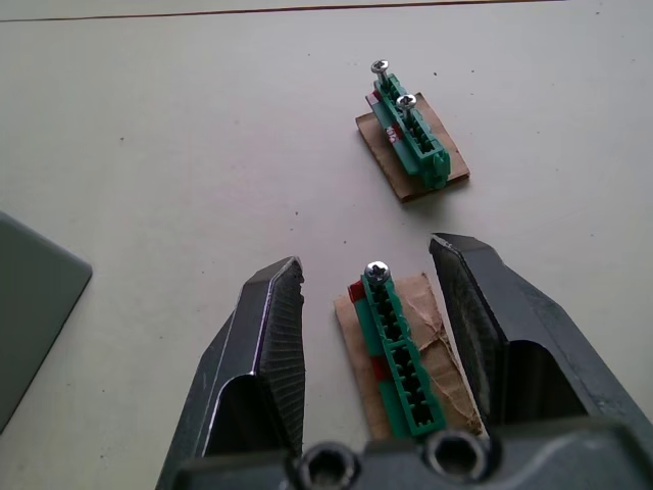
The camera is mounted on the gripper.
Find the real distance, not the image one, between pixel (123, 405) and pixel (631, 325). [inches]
5.3 inches
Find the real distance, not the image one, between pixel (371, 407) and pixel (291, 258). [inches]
1.6 inches
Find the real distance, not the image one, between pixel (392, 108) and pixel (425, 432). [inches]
3.7 inches
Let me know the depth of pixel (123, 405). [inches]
4.3 inches
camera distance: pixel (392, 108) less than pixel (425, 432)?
nope
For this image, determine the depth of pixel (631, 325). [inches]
3.9 inches
